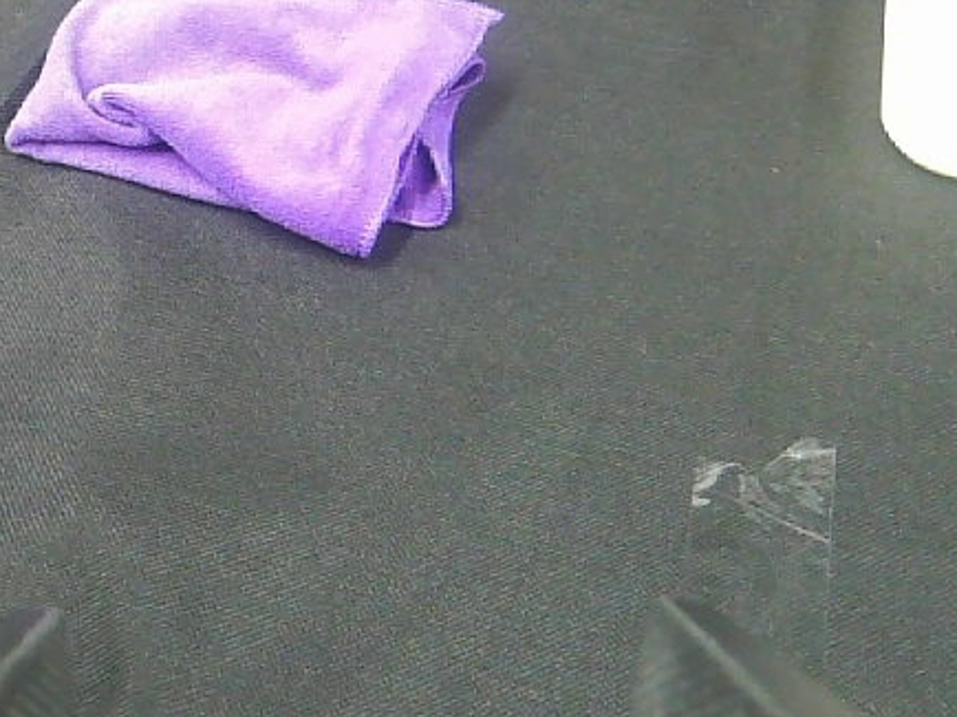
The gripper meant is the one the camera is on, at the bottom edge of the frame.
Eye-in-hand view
Horizontally, the towel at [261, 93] is offset from the gripper to the left.
The camera is separated from the towel by 46.8 centimetres.
